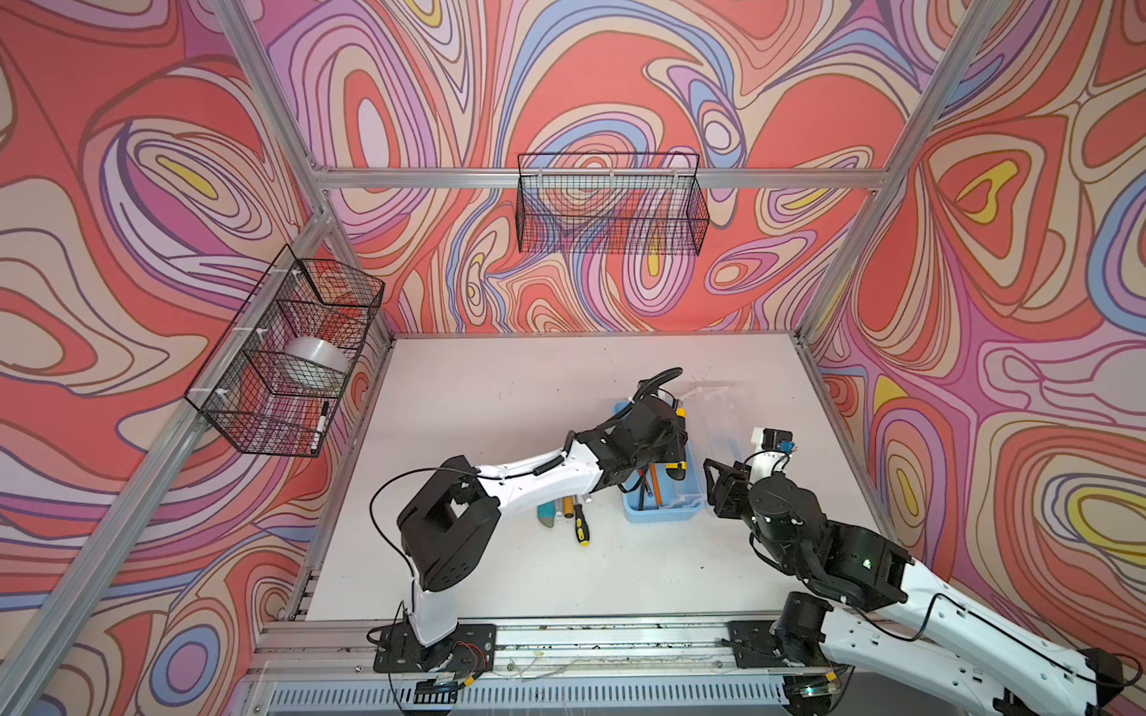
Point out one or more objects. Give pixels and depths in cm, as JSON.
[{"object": "grey tape roll", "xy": [317, 366], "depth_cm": 71.2}]
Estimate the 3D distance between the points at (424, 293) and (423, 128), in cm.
41.9
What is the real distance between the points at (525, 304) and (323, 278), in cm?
48.1
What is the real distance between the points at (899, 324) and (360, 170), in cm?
116.6
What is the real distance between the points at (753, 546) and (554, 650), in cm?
39.6
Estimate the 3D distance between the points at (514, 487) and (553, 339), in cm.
80.3
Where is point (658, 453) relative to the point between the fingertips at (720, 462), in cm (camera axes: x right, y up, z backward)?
-10.1, 1.4, -0.8
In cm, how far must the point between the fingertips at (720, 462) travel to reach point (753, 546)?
14.6
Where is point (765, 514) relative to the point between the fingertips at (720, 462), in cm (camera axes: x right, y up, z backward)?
-2.0, -1.7, 21.8
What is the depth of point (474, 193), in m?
0.971
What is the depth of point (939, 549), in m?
0.815
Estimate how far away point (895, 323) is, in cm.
91.9
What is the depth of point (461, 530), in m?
0.462
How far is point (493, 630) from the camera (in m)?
0.759
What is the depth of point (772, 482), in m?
0.534
